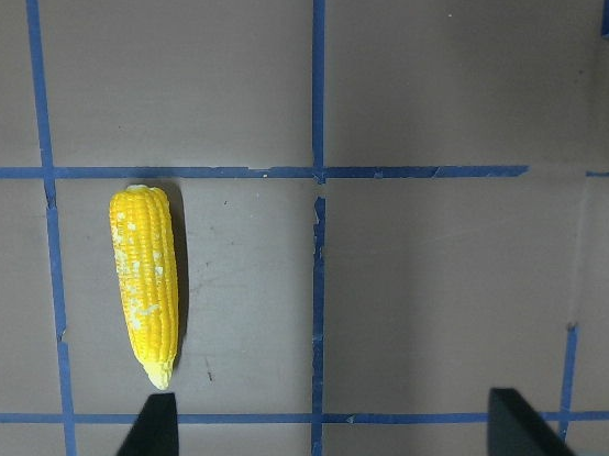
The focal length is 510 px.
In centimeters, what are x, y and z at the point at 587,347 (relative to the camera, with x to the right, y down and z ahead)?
(27.0, 11.5, 49.7)

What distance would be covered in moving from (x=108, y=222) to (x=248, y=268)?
0.14 meters

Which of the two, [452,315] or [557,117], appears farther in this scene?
[452,315]

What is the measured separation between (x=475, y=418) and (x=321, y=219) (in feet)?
0.82

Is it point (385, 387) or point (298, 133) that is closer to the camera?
point (298, 133)

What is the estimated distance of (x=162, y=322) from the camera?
451 millimetres

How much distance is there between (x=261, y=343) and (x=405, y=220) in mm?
179

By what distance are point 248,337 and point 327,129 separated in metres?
0.21

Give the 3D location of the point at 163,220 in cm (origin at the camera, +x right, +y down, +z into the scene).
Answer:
(-12.2, -0.7, 43.8)

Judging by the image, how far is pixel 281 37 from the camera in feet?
1.42

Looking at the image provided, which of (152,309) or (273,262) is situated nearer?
(152,309)

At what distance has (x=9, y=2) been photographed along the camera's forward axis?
16.48 inches

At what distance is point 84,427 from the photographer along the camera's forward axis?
19.74 inches

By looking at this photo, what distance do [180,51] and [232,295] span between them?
223 mm

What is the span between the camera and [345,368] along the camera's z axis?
19.50 inches

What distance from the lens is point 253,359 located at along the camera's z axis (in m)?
0.49

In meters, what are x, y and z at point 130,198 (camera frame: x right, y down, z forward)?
(-0.147, -0.025, 0.425)

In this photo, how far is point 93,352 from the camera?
486mm

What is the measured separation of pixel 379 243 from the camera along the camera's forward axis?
0.47 m

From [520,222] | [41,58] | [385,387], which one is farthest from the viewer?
[385,387]

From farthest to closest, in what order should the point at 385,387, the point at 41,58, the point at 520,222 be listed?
the point at 385,387, the point at 520,222, the point at 41,58

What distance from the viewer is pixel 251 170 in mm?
454

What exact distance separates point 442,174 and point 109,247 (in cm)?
31.1
